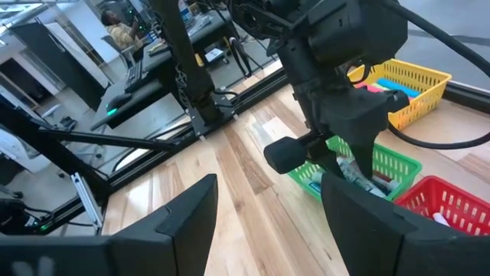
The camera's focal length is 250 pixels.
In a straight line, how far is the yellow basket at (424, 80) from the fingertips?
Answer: 41.8 cm
